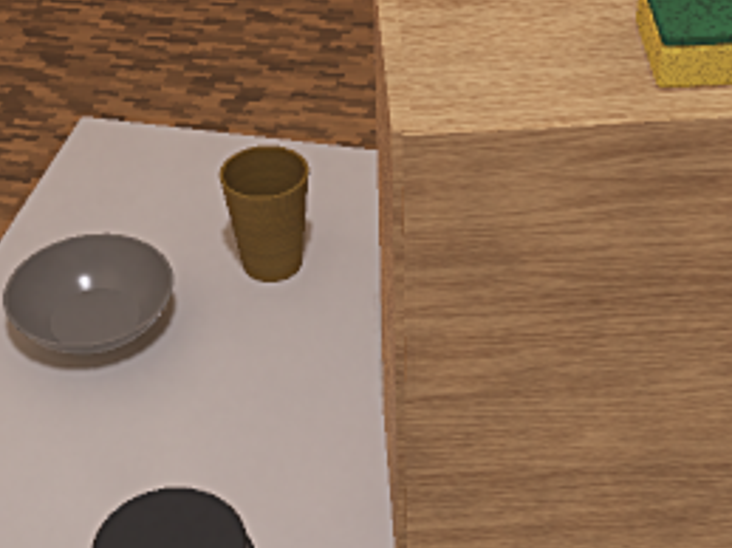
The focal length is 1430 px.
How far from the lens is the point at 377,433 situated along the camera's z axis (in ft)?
3.23

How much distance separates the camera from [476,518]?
32.13 inches

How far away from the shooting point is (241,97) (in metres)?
2.79

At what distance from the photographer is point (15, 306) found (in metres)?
1.05

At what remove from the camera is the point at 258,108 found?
2.75m

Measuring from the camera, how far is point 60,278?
109.7cm

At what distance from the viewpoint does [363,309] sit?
1081mm
